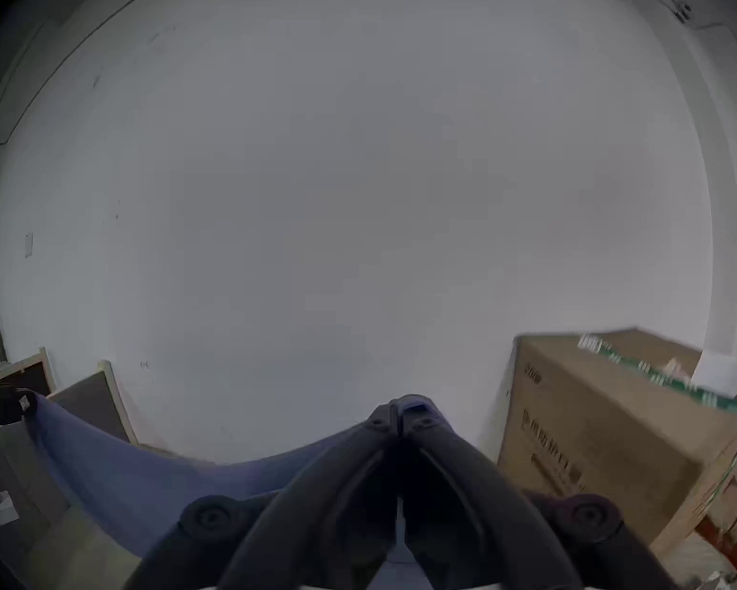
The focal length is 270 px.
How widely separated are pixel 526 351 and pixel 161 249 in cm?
111.8

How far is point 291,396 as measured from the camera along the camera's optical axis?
0.72 m

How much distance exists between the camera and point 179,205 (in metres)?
0.67

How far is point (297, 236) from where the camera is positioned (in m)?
0.66

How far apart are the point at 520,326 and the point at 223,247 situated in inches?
33.44

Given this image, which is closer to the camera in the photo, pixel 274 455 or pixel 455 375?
pixel 455 375

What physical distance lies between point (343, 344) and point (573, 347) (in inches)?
23.95

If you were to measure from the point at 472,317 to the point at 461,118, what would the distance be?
0.54 m

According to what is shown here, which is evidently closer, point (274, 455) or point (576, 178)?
point (576, 178)

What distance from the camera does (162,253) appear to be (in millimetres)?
690

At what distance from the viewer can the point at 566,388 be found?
430mm

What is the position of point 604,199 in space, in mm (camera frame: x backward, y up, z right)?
(-580, 304, 722)

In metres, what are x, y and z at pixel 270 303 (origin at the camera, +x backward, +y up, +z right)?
(-0.690, -0.022, -0.262)

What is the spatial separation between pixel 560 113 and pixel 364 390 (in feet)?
3.36

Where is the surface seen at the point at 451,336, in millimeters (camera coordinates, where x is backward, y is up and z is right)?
(-676, -109, 217)

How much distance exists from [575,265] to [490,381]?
42.9cm

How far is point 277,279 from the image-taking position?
68.0 cm

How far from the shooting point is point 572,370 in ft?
1.39

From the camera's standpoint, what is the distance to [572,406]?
403 millimetres

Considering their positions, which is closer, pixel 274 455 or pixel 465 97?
pixel 465 97

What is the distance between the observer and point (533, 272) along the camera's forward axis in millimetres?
636
